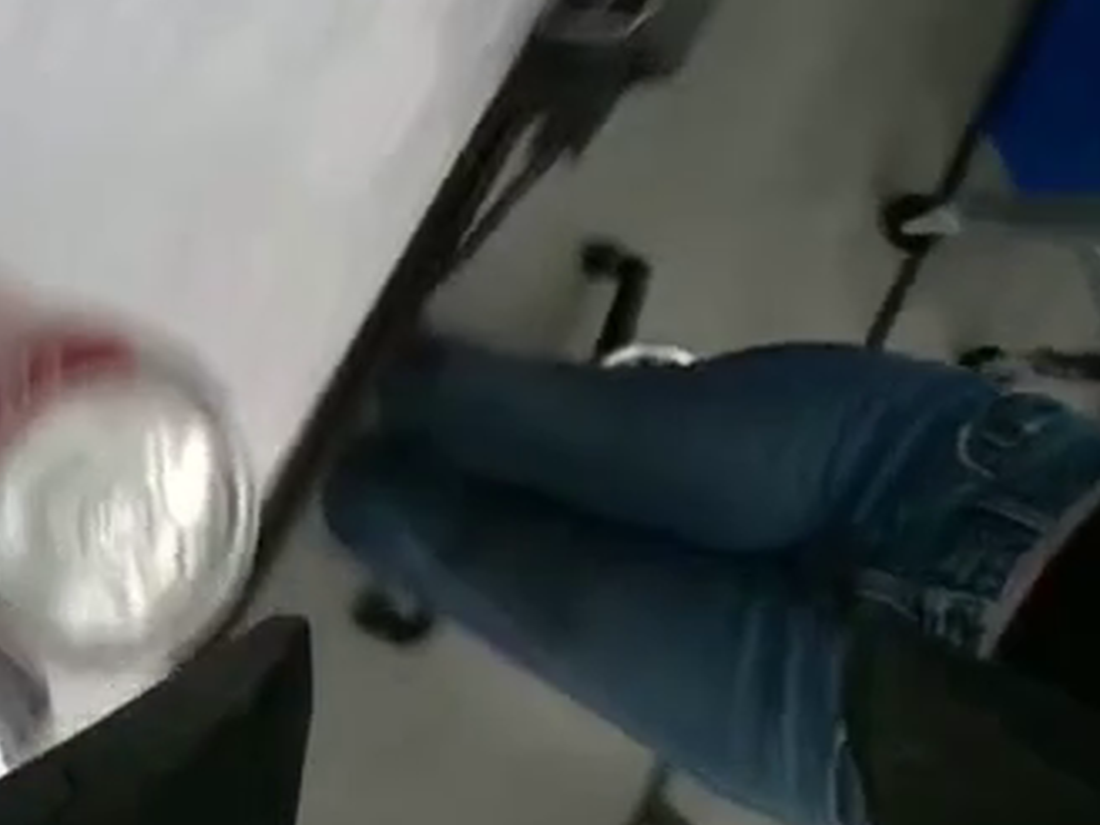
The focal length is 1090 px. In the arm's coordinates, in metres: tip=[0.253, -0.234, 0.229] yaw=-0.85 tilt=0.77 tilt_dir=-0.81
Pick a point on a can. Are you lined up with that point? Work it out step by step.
Can: pixel (28, 457)
Spot straight below the gripper: (95, 443)
Gap right in the picture ~ -0.011 m
Gap up in the picture ~ 0.000 m
Picture right, in the arm's axes = (cos(yaw), sin(yaw)) = (cos(-0.85), sin(-0.85)) = (0.660, -0.751)
Picture up, in the arm's axes = (-sin(yaw), cos(yaw)) = (0.751, 0.660)
Move = gap right * picture right + gap up * picture up = -0.011 * (0.660, -0.751) + 0.000 * (0.751, 0.660) = (-0.007, 0.008) m
Goal = tip + move = (0.253, -0.234) + (-0.007, 0.008) = (0.246, -0.226) m
Distance to move = sqrt((-0.007)**2 + 0.008**2) = 0.011 m
Lined up (within 0.02 m)? 0.011 < 0.02, so yes
